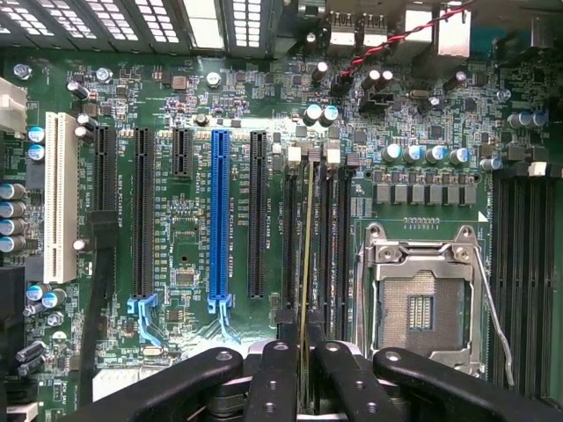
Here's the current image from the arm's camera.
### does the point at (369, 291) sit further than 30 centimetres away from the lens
no

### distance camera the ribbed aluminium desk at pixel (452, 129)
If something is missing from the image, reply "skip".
skip

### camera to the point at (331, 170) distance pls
The camera is 18.8 centimetres from the point at (331, 170).

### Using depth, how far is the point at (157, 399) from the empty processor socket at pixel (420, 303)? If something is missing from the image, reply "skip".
16.4 centimetres

